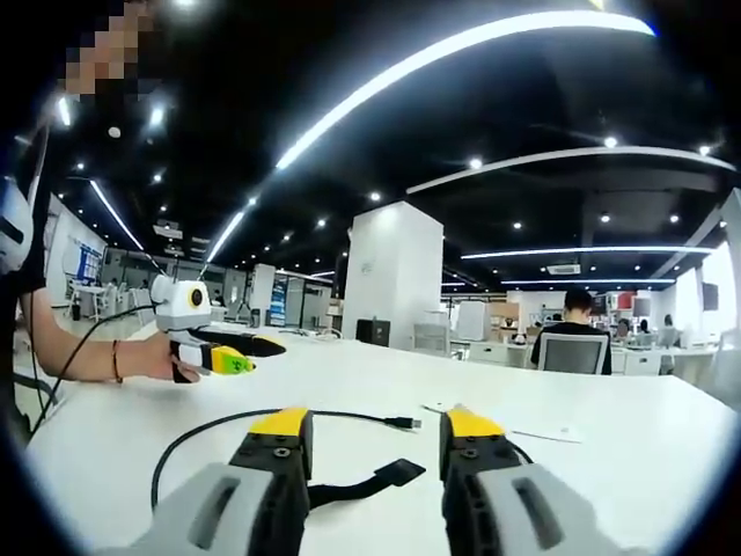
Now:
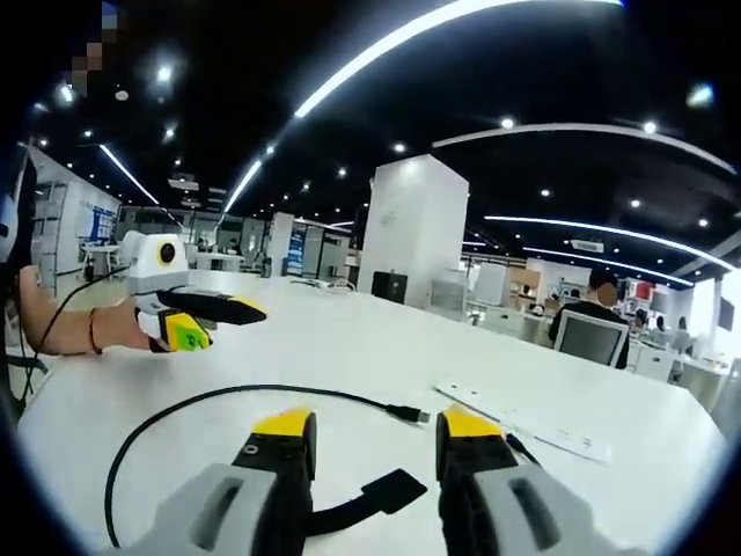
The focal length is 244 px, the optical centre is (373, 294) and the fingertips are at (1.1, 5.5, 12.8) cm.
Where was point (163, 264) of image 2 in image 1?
[193, 307]
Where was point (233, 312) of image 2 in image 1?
[258, 347]
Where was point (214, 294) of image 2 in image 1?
[238, 333]
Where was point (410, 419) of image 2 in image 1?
[405, 427]
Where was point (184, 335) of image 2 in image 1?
[231, 362]
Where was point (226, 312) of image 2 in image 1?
[252, 347]
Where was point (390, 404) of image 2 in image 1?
[387, 418]
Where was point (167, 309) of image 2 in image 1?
[207, 343]
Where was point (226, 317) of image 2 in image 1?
[253, 351]
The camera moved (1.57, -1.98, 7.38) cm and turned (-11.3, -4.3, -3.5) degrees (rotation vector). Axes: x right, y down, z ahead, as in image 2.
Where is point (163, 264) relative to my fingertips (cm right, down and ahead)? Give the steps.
Same point in image 1: (193, 307)
Lens distortion: too large to triangulate
Depth by eye ~ 19.6 cm
Right of the camera ~ -23.4 cm
Down from the camera ~ -3.4 cm
From the fingertips = (right, down, depth) - fingertips = (-23.4, -3.4, 19.6) - (1.1, 5.5, 12.8) = (-24.5, -8.9, 6.8) cm
Between the fingers? no
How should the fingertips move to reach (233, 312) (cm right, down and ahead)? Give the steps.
Same point in image 1: (258, 347)
Lens distortion: too large to triangulate
Depth by eye ~ 22.0 cm
Right of the camera ~ -14.3 cm
Down from the camera ~ 1.8 cm
From the fingertips = (right, down, depth) - fingertips = (-14.3, 1.8, 22.0) - (1.1, 5.5, 12.8) = (-15.4, -3.7, 9.2) cm
Between the fingers? no
